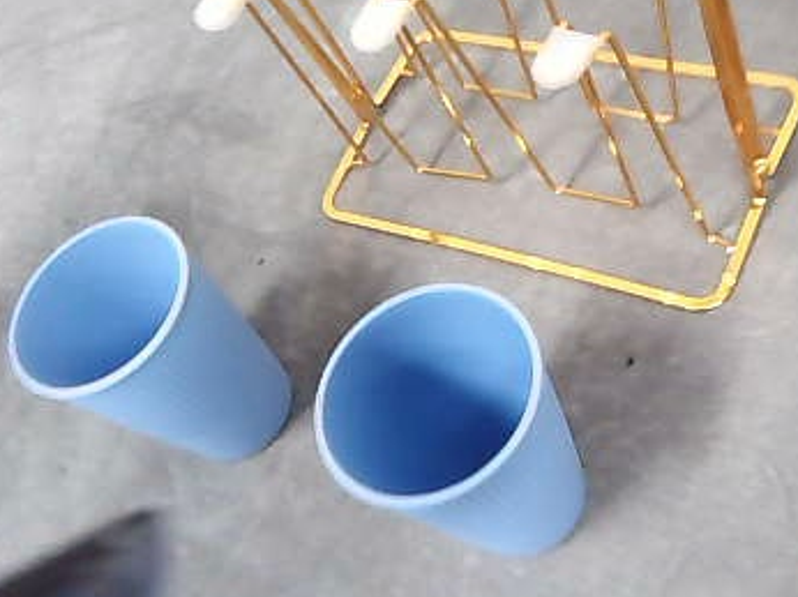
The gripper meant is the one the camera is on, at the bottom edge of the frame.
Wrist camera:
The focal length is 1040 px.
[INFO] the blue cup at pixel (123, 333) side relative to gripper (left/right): left
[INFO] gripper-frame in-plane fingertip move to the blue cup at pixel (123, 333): left by 0.182 m; down by 0.100 m
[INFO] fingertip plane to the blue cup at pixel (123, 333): 0.344 m
